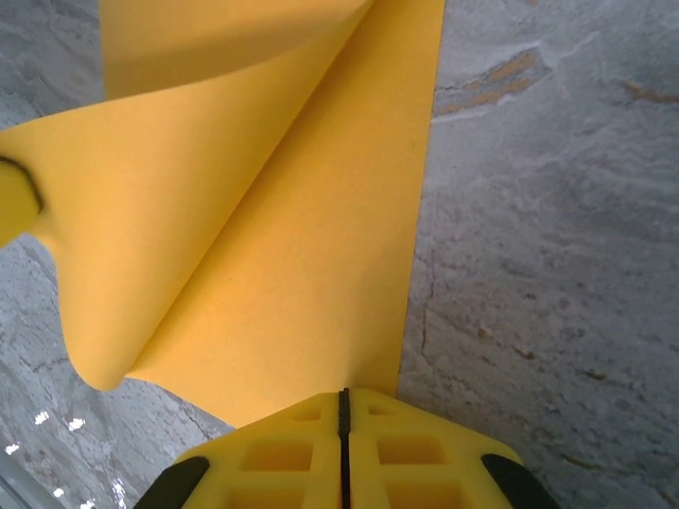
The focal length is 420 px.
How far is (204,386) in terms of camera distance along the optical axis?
121 millimetres

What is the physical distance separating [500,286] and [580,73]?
3.5 centimetres

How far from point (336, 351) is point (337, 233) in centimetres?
2.7

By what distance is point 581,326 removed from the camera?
67 mm

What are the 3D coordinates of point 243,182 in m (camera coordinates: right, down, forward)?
(-0.021, -0.015, 0.088)

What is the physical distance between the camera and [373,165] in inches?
3.13

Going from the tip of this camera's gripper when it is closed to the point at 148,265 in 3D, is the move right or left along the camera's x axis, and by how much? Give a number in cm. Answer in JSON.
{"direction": "left", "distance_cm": 4.6}

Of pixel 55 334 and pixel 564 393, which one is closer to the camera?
pixel 564 393

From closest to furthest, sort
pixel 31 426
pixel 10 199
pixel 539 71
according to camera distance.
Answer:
1. pixel 539 71
2. pixel 10 199
3. pixel 31 426

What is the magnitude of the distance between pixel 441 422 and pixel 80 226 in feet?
0.281

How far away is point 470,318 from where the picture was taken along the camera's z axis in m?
0.077

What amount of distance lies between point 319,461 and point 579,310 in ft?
0.157

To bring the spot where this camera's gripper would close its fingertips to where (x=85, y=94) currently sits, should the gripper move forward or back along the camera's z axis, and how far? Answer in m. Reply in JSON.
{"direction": "forward", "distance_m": 0.032}

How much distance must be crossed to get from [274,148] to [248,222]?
19mm

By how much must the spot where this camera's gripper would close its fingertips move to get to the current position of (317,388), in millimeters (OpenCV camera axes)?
(-7, -4, 5)

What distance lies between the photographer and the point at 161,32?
10.1 centimetres

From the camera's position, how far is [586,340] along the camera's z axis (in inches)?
2.65

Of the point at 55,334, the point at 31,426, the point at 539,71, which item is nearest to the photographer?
the point at 539,71

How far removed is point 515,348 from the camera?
0.074 metres

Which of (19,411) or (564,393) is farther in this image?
(19,411)

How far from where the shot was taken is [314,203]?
87 millimetres

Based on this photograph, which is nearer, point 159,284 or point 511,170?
point 511,170

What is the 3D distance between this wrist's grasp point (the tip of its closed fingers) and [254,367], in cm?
2.9

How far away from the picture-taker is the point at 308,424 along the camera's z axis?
0.242ft

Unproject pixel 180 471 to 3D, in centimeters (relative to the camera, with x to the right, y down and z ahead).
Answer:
(-2.3, 3.2, 6.0)

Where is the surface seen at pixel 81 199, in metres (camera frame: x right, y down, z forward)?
(-0.055, -0.012, 0.086)
